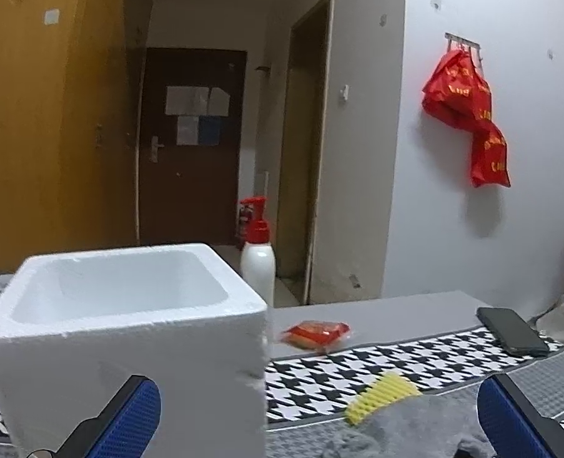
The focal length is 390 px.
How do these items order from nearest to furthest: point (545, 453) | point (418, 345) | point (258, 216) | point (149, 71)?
point (545, 453)
point (258, 216)
point (418, 345)
point (149, 71)

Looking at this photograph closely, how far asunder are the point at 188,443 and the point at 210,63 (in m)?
3.893

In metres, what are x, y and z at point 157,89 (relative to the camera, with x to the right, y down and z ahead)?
(-1.250, -1.394, 3.511)

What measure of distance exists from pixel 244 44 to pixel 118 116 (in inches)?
70.65

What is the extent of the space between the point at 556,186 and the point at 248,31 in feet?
10.492

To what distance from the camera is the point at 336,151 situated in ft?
6.465

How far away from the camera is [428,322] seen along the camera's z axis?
1.877 feet

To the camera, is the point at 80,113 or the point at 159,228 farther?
the point at 159,228

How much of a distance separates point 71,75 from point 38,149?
304 millimetres

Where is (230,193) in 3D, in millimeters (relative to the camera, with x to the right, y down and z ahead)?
(-533, -364, 3925)

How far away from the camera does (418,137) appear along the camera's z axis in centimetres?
143.4

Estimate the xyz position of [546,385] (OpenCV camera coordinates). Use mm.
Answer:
(334, 193, 373)

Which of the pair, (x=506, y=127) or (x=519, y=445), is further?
(x=506, y=127)

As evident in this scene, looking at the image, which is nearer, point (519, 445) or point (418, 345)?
point (519, 445)

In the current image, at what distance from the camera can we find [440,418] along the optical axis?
297 mm

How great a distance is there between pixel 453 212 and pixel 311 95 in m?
1.597

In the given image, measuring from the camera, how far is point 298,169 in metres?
2.894

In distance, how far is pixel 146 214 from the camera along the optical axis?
3.729 m

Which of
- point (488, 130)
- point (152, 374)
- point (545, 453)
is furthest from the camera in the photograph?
point (488, 130)

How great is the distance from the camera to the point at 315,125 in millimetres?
2497

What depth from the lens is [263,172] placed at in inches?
137.82

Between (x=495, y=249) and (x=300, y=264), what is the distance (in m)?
1.616

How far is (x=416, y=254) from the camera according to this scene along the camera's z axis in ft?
5.052
